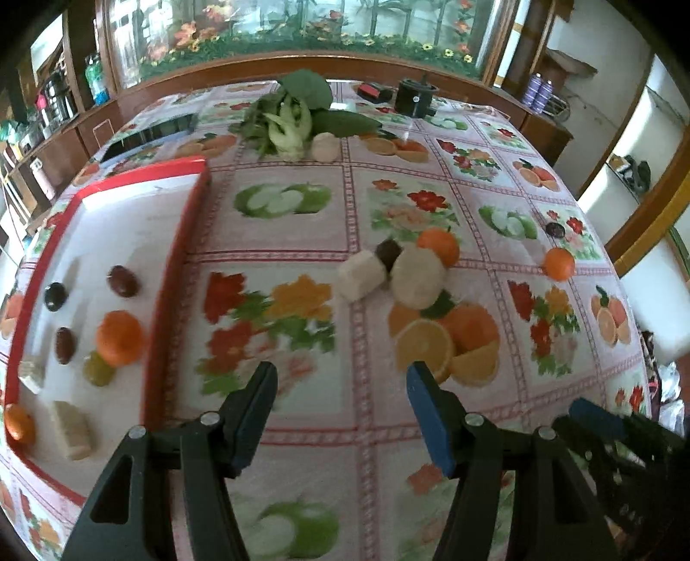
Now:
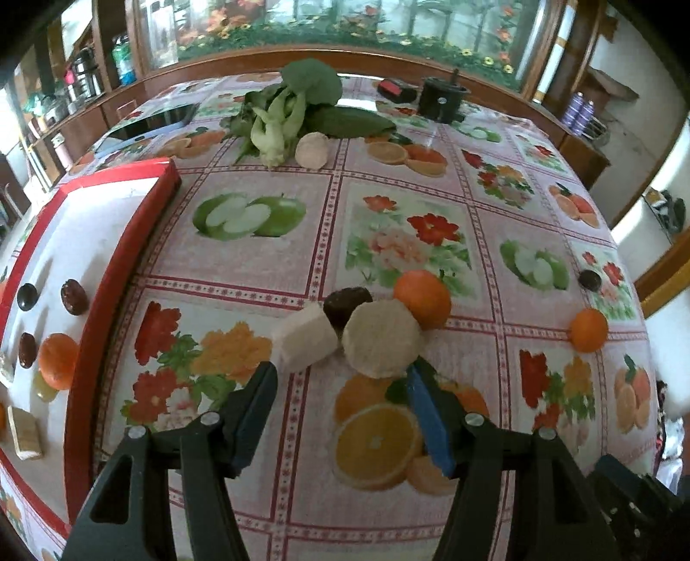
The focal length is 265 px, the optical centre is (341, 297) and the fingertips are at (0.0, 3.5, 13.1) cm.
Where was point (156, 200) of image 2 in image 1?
[200, 191]
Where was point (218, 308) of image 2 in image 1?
[280, 268]
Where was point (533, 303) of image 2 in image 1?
[511, 248]
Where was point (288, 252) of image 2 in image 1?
[326, 223]
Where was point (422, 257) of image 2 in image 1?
[423, 220]
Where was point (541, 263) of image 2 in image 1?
[513, 220]
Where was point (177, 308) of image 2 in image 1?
[240, 273]
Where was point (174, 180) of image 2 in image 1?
[207, 176]
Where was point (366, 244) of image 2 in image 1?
[384, 214]
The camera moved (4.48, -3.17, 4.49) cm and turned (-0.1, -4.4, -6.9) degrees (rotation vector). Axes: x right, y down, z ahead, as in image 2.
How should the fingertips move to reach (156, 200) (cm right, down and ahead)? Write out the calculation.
Same point in image 1: (200, 191)
Lens distortion: too large to triangulate
Depth by eye ≈ 15.3 cm
Right of the camera ≈ -13.7 cm
Down from the camera ≈ -7.3 cm
From the fingertips = (right, down, depth) − fingertips = (-13.7, -7.3, 15.3) − (0.0, 3.5, 13.1) = (-13.7, -10.8, 2.2) cm
Would closing now pinch that exact spot? no
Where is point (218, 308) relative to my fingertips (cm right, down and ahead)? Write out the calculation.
Same point in image 1: (280, 268)
Lens distortion: too large to triangulate
Depth by eye ≈ 14.2 cm
Right of the camera ≈ -7.1 cm
Down from the camera ≈ 0.7 cm
From the fingertips = (right, down, depth) − fingertips = (-7.1, 0.7, 14.2) − (0.0, 3.5, 13.1) = (-7.1, -2.8, 1.1) cm
Would closing now pinch that exact spot? no
